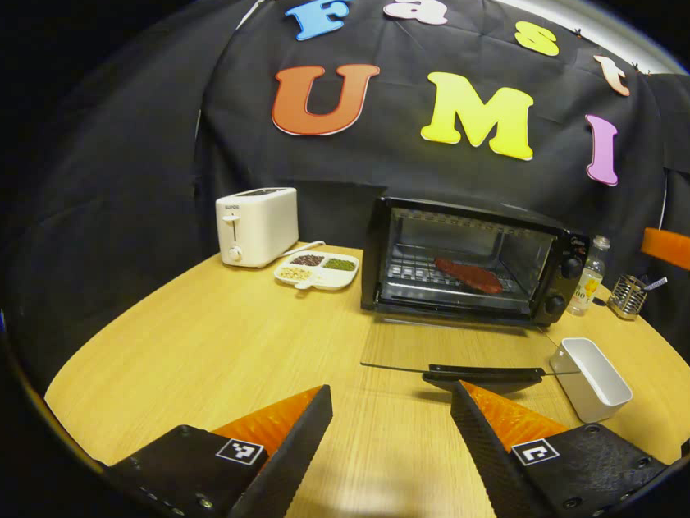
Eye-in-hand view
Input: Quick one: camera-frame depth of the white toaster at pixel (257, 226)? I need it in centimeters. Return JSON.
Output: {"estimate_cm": 47.7}
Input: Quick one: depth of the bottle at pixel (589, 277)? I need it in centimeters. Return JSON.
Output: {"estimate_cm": 33.3}
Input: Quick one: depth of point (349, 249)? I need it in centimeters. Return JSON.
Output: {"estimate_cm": 63.2}
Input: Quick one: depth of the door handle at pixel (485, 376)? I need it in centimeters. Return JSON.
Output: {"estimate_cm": 19.6}
